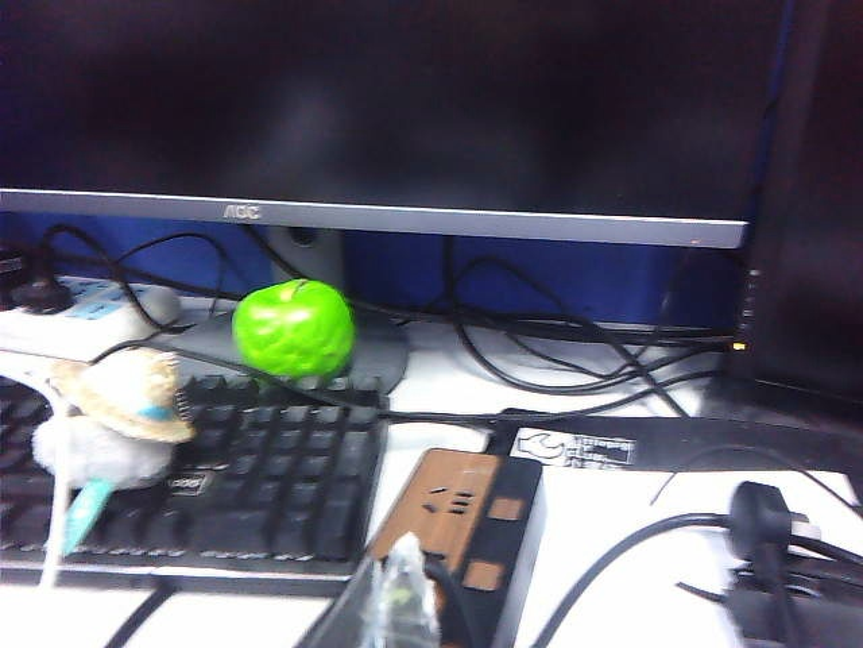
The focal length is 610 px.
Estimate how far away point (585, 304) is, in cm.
56.4
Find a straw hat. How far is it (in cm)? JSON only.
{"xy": [127, 390], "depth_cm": 29.6}
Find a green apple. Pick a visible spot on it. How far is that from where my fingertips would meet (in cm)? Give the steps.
Where the fingertips would meet: pixel (381, 561), depth: about 9.6 cm
Green apple: pixel (294, 324), depth: about 39.7 cm
Forward = object depth - fingertip depth = 39.7 - 9.6 = 30.1 cm
Right of the fingertips: about -8.5 cm
Down from the fingertips: about -3.5 cm
Total distance = sqrt(forward^2 + right^2 + down^2) = sqrt(30.1^2 + (-8.5)^2 + (-3.5)^2) = 31.5 cm
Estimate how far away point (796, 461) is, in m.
0.365
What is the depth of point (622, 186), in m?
0.352
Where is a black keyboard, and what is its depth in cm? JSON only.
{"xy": [262, 505], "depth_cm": 30.1}
